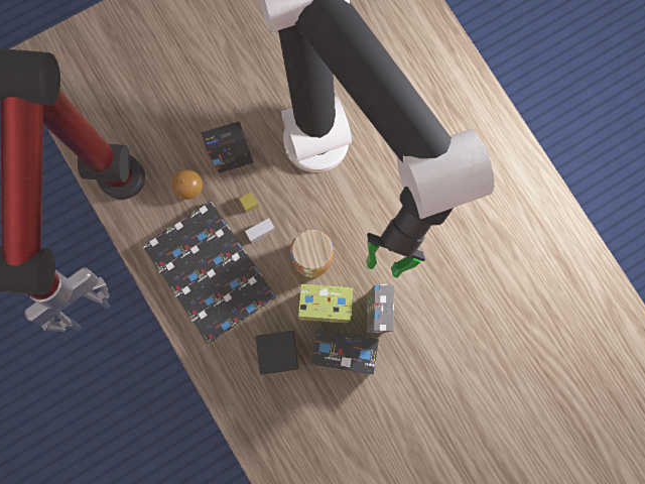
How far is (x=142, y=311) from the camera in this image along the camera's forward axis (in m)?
2.080

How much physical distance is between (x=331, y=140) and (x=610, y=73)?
50.51 inches

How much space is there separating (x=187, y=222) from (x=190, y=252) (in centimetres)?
6.5

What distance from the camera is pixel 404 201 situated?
106.5 centimetres

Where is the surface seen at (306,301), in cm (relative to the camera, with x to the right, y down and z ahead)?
(-2.9, 11.3, 129.5)

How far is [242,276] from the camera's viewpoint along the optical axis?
4.737 ft

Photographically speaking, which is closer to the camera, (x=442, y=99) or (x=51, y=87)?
(x=51, y=87)

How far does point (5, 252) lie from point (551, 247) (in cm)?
106.7

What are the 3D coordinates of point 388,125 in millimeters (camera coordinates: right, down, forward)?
(97, -170, 1003)

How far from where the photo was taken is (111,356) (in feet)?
6.757

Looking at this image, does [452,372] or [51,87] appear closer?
[51,87]

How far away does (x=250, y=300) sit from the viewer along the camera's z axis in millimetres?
1437

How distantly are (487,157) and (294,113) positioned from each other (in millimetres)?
445

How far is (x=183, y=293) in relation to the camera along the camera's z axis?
143.8 centimetres

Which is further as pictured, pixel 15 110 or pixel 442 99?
pixel 442 99

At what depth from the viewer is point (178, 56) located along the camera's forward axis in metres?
1.540

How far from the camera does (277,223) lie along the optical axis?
4.876ft

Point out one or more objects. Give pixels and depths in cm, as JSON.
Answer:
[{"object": "box", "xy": [227, 146], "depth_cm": 134.3}, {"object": "block", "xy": [260, 230], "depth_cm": 144.8}, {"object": "book", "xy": [209, 271], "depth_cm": 144.5}, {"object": "jar", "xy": [311, 253], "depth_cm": 134.8}]
